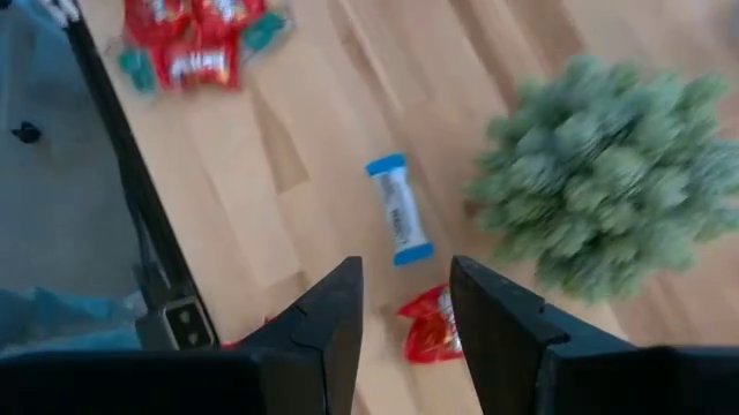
The left/right gap between the gripper fingers and the spiky plant measures 10.1cm right.
Seen from the wrist camera, the red candy at (432,341) is offset from the fingertips by 3.4cm right.
The camera sees the red candy at (432,341) at a depth of 30.1cm.
